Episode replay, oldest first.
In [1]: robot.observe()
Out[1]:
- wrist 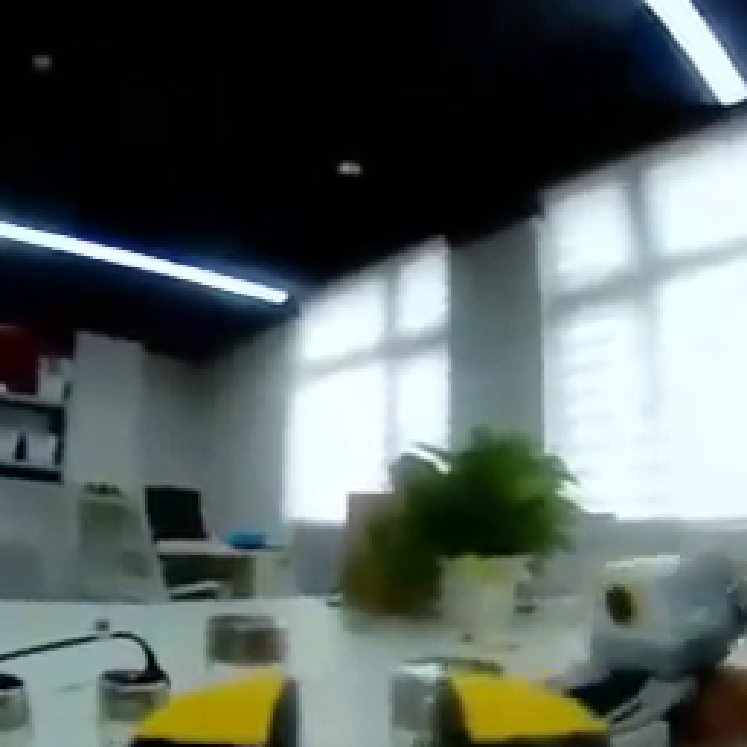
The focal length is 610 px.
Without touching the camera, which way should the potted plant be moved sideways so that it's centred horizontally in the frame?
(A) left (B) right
(A) left
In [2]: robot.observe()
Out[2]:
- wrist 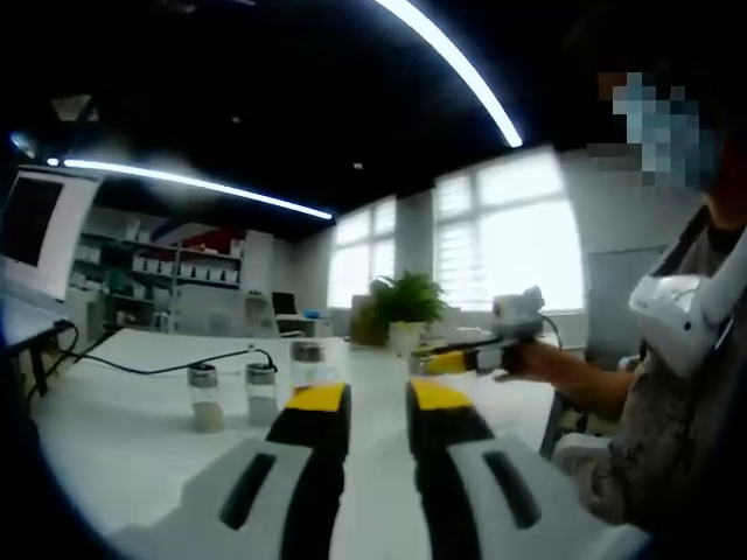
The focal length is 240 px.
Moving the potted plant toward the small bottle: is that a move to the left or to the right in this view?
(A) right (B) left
(B) left
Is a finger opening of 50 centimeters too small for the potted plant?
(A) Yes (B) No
(B) No
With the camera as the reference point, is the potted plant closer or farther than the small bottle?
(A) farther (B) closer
(A) farther
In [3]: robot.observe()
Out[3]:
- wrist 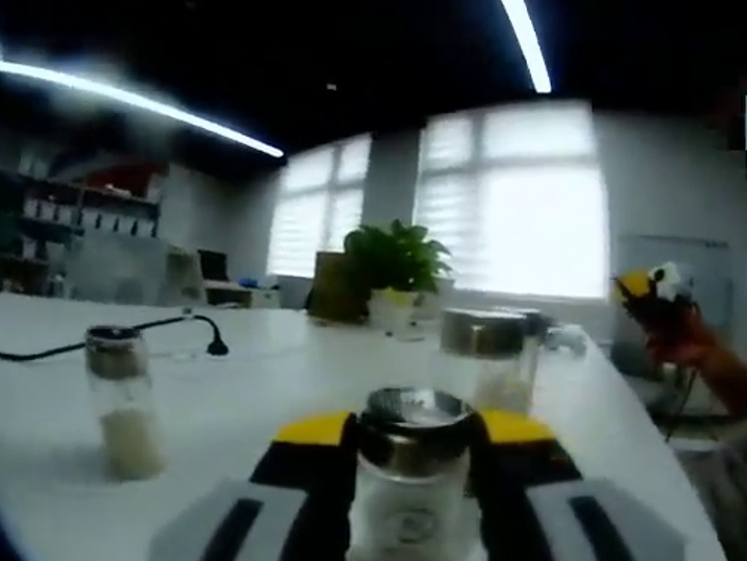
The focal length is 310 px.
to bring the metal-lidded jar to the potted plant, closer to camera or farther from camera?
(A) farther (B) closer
(A) farther
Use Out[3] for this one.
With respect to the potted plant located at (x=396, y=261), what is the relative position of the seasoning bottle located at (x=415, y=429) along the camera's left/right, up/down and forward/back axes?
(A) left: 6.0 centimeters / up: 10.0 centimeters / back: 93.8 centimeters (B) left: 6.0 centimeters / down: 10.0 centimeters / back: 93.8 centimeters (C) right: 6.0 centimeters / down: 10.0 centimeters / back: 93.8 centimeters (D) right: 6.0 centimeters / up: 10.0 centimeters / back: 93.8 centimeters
(C) right: 6.0 centimeters / down: 10.0 centimeters / back: 93.8 centimeters
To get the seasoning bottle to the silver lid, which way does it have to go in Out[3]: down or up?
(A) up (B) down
(A) up
